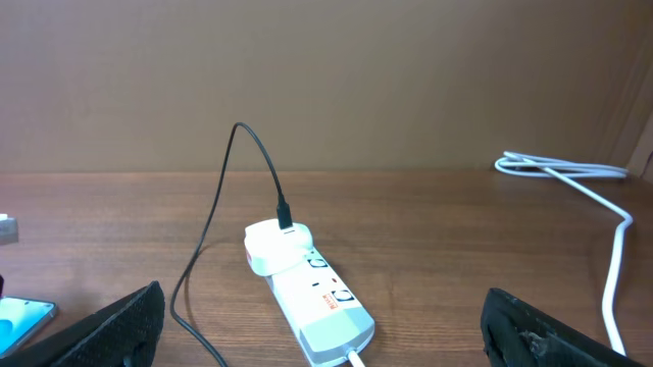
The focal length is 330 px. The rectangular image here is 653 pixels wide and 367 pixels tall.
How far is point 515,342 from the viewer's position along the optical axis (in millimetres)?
79

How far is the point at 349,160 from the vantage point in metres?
0.64

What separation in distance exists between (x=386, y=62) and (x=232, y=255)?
0.39 metres

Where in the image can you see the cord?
(616, 251)

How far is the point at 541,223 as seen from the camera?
458mm

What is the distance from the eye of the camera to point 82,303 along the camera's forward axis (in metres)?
0.34

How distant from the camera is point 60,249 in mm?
430

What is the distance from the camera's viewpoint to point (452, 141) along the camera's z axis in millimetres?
616

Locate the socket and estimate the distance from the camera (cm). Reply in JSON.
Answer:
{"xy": [311, 301], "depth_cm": 30.6}

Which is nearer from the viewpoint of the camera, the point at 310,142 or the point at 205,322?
the point at 205,322

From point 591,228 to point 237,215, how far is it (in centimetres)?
49.7

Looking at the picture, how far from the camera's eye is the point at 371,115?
23.61 inches

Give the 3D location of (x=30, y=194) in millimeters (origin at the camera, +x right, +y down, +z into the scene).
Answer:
(-519, 21, 580)

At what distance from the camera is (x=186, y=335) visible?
304 millimetres

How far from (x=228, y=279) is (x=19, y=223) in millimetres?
367

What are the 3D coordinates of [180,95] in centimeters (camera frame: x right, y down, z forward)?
(-25.8, -15.7, 59.2)

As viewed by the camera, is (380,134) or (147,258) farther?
(380,134)

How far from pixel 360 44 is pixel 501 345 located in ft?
1.75

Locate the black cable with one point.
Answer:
(210, 215)

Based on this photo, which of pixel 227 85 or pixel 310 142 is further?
pixel 310 142
